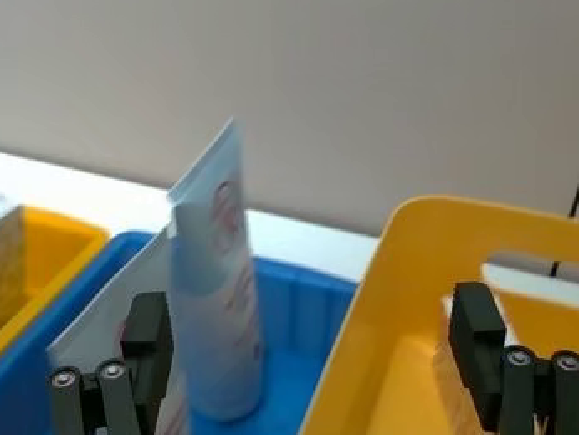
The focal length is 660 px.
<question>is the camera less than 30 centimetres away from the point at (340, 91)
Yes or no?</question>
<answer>no</answer>
